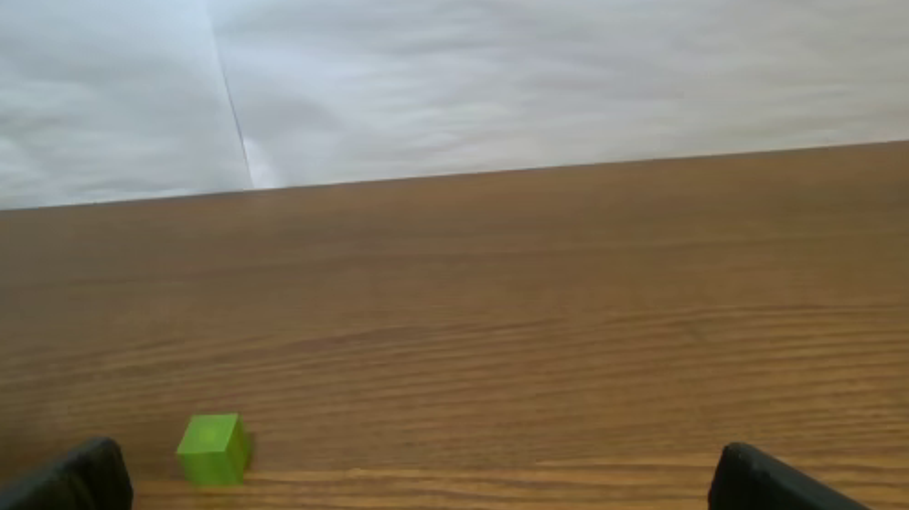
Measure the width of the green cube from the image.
Approximately 36 millimeters
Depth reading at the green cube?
Approximately 303 millimeters
